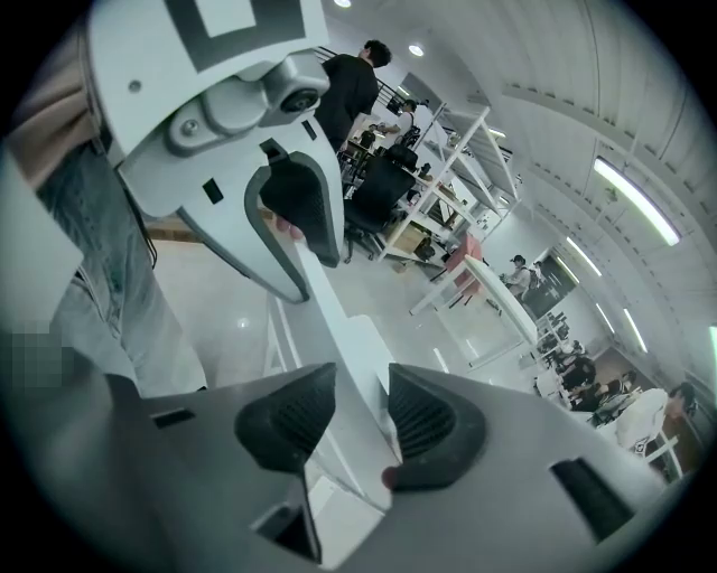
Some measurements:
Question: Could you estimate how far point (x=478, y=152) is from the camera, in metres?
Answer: 1.730 metres.

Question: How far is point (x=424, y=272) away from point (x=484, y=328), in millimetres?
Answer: 1423 millimetres

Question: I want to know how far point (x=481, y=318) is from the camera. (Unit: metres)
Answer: 2.580 metres or so.

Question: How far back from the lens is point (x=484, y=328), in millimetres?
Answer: Depth: 2390 millimetres.

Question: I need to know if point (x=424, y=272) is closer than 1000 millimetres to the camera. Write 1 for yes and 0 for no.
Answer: 0

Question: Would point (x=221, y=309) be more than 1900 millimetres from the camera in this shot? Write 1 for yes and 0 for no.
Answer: 0

